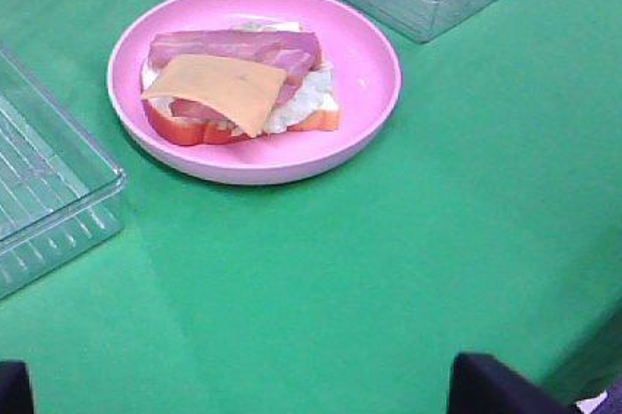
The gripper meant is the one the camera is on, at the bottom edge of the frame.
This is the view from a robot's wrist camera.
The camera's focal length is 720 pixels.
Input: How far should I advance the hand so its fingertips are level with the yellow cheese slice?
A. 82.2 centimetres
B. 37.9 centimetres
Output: B
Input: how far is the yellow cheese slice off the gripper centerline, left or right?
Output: 0.6 centimetres to the right.
